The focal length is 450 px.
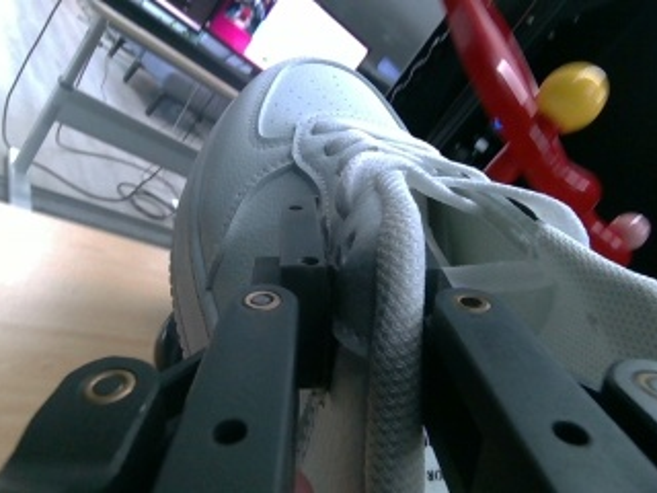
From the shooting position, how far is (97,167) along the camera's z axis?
2079mm

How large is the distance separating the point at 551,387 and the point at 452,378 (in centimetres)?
1.5

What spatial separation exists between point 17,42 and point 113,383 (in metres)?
2.37

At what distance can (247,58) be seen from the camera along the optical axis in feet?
5.88

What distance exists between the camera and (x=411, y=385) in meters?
0.08

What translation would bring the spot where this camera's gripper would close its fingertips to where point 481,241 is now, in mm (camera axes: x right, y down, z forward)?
(40, 3, 11)

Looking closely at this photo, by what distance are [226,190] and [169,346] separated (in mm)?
278

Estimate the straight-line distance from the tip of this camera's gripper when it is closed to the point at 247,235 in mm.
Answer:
43

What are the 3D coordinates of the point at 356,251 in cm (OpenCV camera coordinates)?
(0.6, 0.1, 9.4)

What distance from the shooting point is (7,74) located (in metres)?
1.76

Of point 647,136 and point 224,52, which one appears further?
point 224,52

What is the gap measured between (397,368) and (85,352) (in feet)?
1.10

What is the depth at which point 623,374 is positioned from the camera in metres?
0.06

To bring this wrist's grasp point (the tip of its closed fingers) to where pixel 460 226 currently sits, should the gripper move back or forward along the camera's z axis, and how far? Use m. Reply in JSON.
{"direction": "forward", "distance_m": 0.019}

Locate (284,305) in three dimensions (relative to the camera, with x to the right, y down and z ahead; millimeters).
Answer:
(-8, 10, 76)

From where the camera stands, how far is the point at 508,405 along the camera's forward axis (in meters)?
0.06

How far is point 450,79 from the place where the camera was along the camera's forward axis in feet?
5.46

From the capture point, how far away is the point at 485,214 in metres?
0.12

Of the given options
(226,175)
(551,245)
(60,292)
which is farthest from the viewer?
(60,292)

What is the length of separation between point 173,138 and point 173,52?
0.67m

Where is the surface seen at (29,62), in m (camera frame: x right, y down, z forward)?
(-1.247, -0.767, 1.799)

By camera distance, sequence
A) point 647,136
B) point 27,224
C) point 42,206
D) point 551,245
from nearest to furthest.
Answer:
point 551,245
point 27,224
point 647,136
point 42,206

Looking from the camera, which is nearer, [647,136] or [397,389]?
[397,389]

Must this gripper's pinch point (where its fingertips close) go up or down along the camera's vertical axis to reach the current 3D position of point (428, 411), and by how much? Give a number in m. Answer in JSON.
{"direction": "down", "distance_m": 0.034}

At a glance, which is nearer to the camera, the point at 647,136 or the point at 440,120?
the point at 647,136

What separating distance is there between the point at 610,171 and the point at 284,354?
165.2 centimetres

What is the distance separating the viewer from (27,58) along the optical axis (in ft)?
5.74
